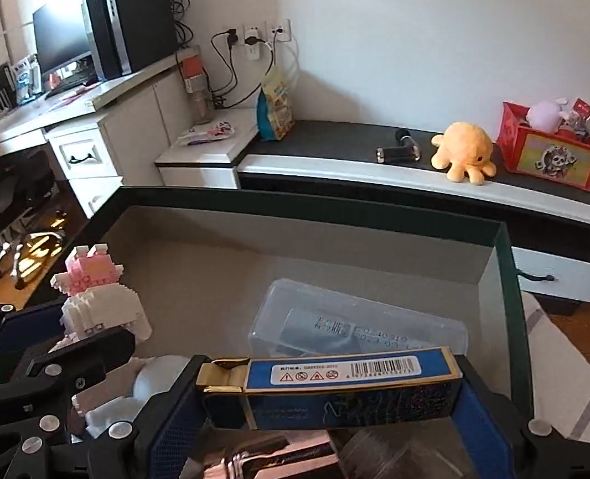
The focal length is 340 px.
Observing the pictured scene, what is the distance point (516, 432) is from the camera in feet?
0.193

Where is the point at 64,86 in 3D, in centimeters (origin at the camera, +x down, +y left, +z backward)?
(-70.4, 103.9, -115.5)

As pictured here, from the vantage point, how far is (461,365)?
0.301 ft

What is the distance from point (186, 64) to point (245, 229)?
3.622 ft

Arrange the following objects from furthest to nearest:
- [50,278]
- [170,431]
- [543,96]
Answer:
[543,96], [50,278], [170,431]

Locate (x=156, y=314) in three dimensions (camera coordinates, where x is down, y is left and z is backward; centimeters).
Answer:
(5.0, 9.7, -21.9)

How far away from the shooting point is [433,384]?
8.6cm

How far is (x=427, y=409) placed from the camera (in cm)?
9.0

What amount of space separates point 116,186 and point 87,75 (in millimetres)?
631

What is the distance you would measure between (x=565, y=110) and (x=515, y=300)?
3.445 feet

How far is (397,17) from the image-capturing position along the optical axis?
2.886ft

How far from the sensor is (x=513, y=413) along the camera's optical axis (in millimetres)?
67

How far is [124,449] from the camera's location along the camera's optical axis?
2.43 inches

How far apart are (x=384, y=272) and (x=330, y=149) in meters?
0.857

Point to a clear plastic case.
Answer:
(355, 330)

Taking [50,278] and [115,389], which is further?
[50,278]

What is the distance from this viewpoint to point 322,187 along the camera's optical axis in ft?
3.106

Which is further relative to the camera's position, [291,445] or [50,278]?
[50,278]
